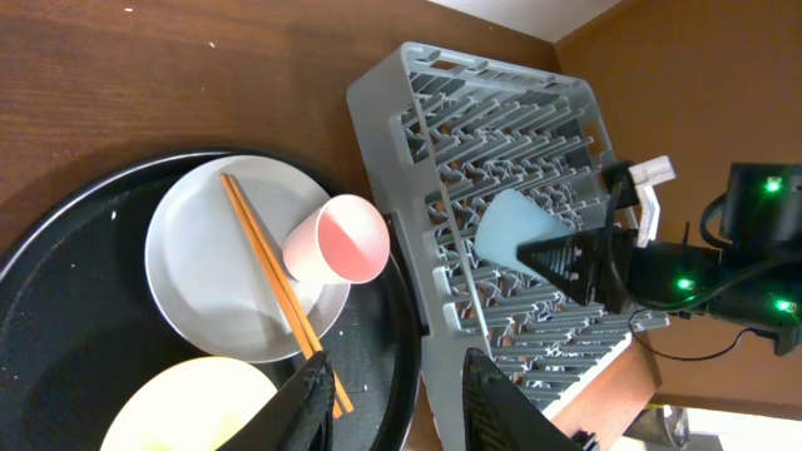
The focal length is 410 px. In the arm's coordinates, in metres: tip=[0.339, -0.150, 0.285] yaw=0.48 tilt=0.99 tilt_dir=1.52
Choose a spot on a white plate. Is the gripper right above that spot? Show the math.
White plate: at (209, 286)
Going straight down, the gripper lands at: (180, 370)
Offset right in the picture: about 0.020 m
Offset up in the picture: about 0.069 m
Picture right, in the arm's axes = (cos(yaw), sin(yaw)) = (cos(0.48), sin(0.48)) = (0.887, 0.462)
Picture up, in the arm's axes = (-sin(yaw), cos(yaw)) = (-0.462, 0.887)
Move = offset right * picture right + offset up * picture up = 0.020 * (0.887, 0.462) + 0.069 * (-0.462, 0.887) = (-0.014, 0.070) m
New position = tip + move = (0.339, -0.150) + (-0.014, 0.070) = (0.325, -0.080) m
Length of the move = sqrt((-0.014)^2 + 0.070^2) = 0.071 m
Lined up (within 0.02 m)? 0.071 >= 0.02, so no
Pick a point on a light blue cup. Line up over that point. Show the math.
Light blue cup: at (516, 223)
Going straight down, the gripper lands at: (180, 370)
Offset right in the picture: about 0.269 m
Offset up in the picture: about 0.145 m
Picture right, in the arm's axes = (cos(yaw), sin(yaw)) = (cos(0.48), sin(0.48)) = (0.887, 0.462)
Picture up, in the arm's axes = (-sin(yaw), cos(yaw)) = (-0.462, 0.887)
Move = offset right * picture right + offset up * picture up = 0.269 * (0.887, 0.462) + 0.145 * (-0.462, 0.887) = (0.172, 0.253) m
New position = tip + move = (0.339, -0.150) + (0.172, 0.253) = (0.511, 0.103) m
Length of the move = sqrt(0.172^2 + 0.253^2) = 0.306 m
Lined up to begin with (within 0.02 m)? 0.306 >= 0.02, so no
